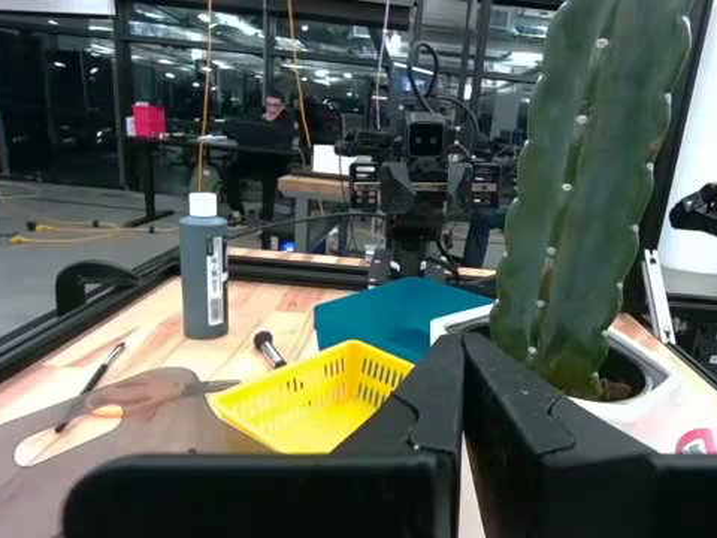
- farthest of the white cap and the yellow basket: the white cap
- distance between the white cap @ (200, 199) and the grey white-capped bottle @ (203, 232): 0.037 m
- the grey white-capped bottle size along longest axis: 0.164 m
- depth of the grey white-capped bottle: 0.530 m
